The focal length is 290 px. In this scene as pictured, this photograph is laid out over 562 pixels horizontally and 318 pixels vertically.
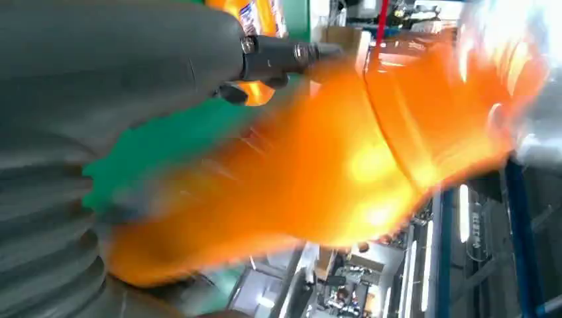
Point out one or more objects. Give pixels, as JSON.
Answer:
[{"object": "bottle", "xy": [332, 166]}]

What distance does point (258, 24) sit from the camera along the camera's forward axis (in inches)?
18.02
